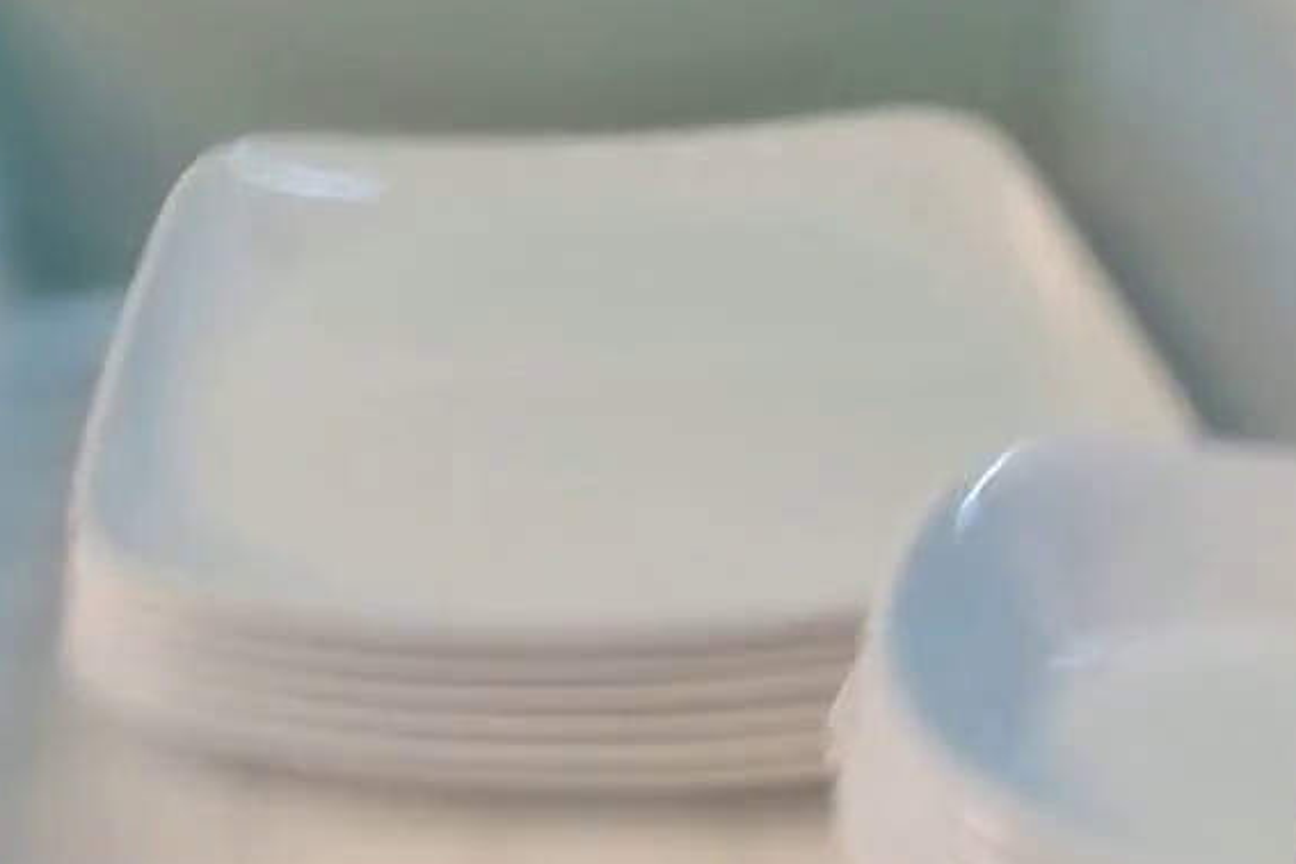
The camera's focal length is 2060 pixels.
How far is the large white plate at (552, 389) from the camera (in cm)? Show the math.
Physical size ~ 23.3 cm
Edge pixels: (96, 407), (1155, 361)
Size in pixels = sqrt((1155 - 96)**2 + (407 - 361)**2) = 1060 px
Depth = focal length * physical size / size in pixels = 2060 * 23.3 / 1060 = 45.3 cm
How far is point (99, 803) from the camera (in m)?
0.405
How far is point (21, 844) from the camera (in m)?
0.396
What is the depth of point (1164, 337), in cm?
54.8
